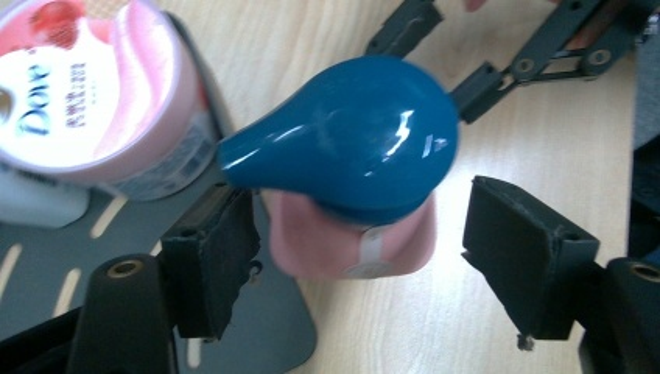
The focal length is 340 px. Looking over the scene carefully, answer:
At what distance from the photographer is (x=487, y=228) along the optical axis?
0.09 m

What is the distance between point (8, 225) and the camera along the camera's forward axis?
0.675 ft

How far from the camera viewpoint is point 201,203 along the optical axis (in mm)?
85

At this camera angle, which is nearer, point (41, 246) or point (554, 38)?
point (554, 38)

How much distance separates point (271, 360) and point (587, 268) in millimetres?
170

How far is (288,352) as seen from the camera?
0.627 ft

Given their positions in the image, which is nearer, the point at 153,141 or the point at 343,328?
the point at 153,141

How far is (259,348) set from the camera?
7.54 inches

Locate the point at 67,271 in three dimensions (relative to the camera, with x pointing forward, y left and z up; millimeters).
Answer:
(201, 157, -51)

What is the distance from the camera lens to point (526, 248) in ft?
0.25

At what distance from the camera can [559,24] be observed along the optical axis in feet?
0.40

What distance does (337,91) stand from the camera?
73 mm

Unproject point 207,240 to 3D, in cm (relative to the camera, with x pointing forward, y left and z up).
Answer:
(7.0, 2.5, -1.1)

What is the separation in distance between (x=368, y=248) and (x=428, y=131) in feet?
0.17

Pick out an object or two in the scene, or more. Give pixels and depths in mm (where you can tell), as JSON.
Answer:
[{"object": "glossy blue cap", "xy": [351, 147]}, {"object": "pink Dove tub", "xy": [86, 86], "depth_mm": 150}, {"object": "pink bottle", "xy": [351, 240]}]

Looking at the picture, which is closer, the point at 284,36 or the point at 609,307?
the point at 609,307

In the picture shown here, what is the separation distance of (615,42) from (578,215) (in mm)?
131

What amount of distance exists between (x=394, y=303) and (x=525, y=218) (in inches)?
5.42
